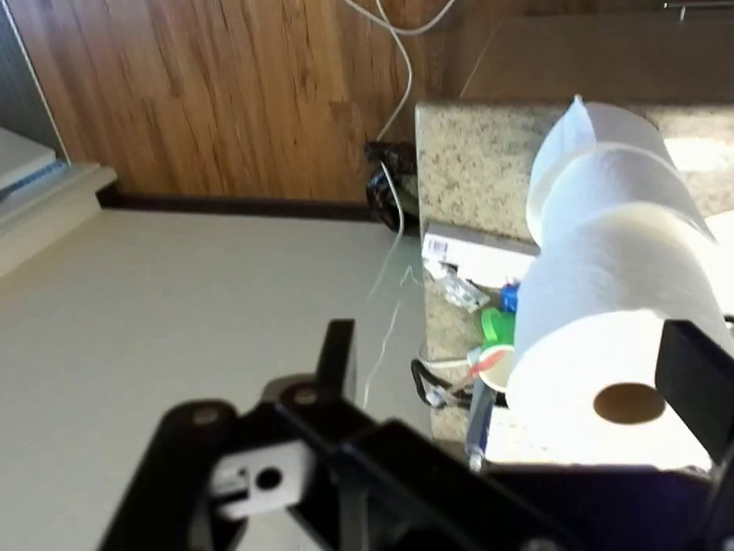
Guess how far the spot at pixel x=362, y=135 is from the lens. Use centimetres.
Relative to the camera, the spot at pixel x=362, y=135 sits at a depth of 156 centimetres.
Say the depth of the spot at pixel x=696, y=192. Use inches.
The spot at pixel x=696, y=192 is at a depth of 23 inches.
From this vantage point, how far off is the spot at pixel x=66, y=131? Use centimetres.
In camera coordinates, the spot at pixel x=66, y=131 has a depth of 185 centimetres.
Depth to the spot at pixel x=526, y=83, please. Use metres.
From the viewpoint of this photo, the spot at pixel x=526, y=83 is 0.66 metres away.
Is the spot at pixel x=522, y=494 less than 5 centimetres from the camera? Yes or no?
no
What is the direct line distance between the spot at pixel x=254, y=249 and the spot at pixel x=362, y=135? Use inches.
The direct distance between the spot at pixel x=254, y=249 and the spot at pixel x=362, y=135 works out to 17 inches.
